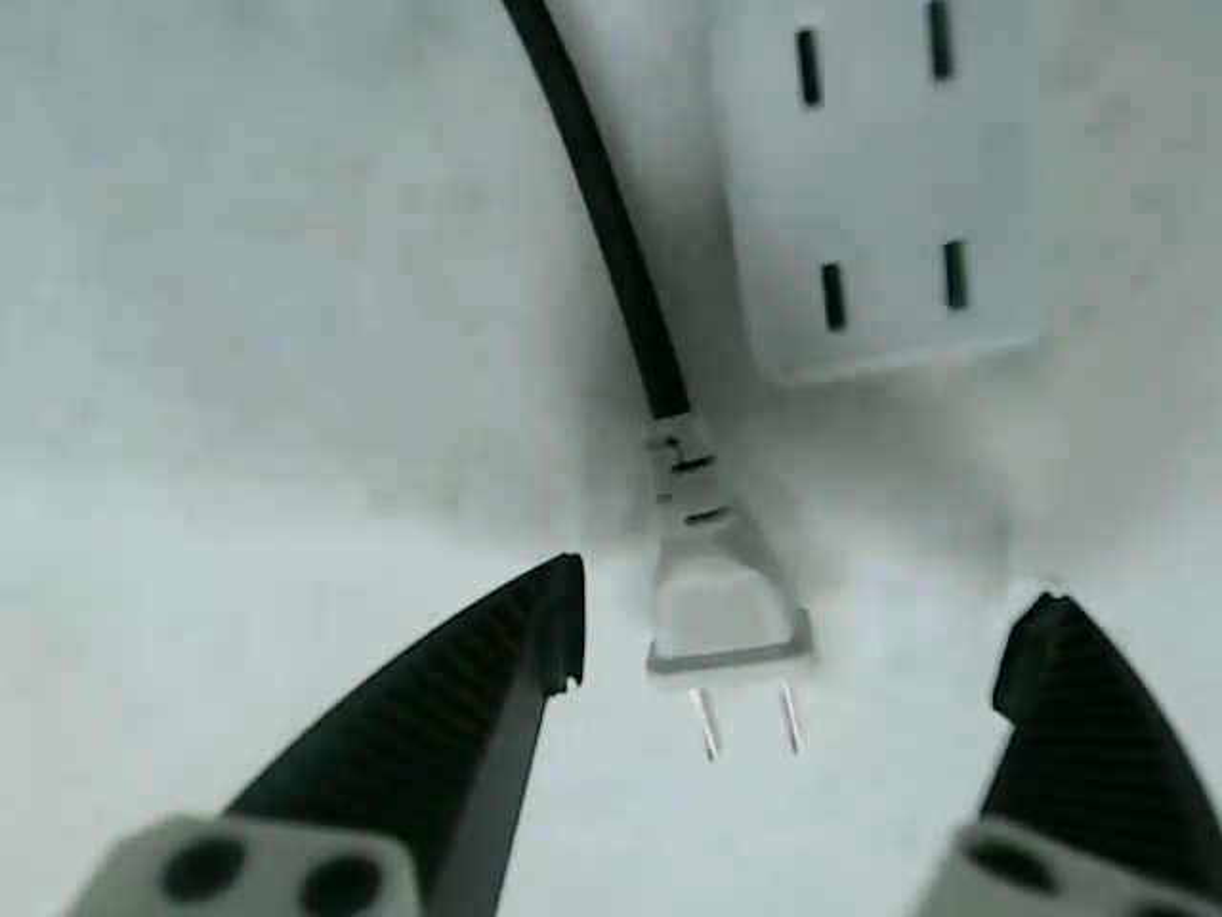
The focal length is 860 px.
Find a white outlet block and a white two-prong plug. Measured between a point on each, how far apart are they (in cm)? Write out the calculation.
White outlet block: pixel (881, 144), depth ≈ 8.7 cm
White two-prong plug: pixel (732, 625), depth ≈ 11.9 cm
Gap in the image plane ≈ 5.6 cm
Depth gap = 11.9 - 8.7 = 3.2 cm
Straight-line distance = sqrt(gap in the image plane^2 + depth gap^2) = sqrt(5.6^2 + 3.2^2) = 6.4 cm
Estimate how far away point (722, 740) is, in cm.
15.2
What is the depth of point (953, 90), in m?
0.09
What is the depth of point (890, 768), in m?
0.15
